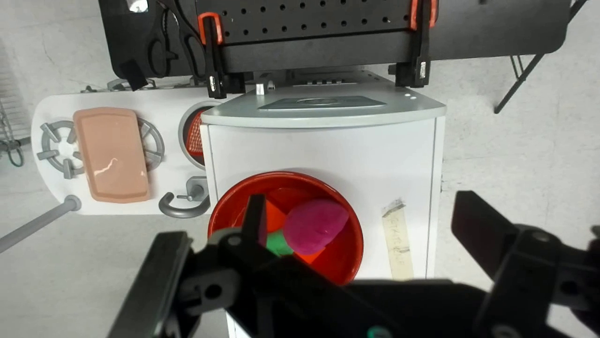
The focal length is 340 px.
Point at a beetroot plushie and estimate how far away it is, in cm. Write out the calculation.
Position in the image: (316, 226)
Opposite edges: (289, 246), (336, 202)
Apparent size = sqrt((336 - 289)**2 + (246 - 202)**2) = 64 px
Real size ~ 6.6 cm
Distance = focal length * real size / apparent size = 340 * 6.6 / 64 = 35.1 cm
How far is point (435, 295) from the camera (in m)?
0.086
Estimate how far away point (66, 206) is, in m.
0.843
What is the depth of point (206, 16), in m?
0.440
